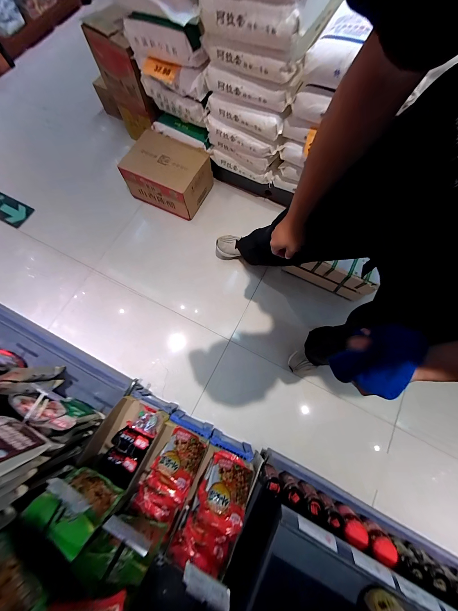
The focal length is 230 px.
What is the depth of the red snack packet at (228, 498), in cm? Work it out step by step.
Edge pixels: (232, 453), (215, 527)
Physical size ≈ 24.1 cm
Size in pixels = √((232 − 215)² + (527 − 453)²) = 76 px
Distance from the camera = focal length × physical size ÷ size in pixels = 230 × 24.1 ÷ 76 = 72.9 cm
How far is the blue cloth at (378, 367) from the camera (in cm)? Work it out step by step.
Edge pixels: (331, 356), (401, 393)
Physical size ≈ 14.5 cm
Size in pixels = √((401 − 331)² + (393 − 356)²) = 79 px
Distance from the camera = focal length × physical size ÷ size in pixels = 230 × 14.5 ÷ 79 = 42.2 cm
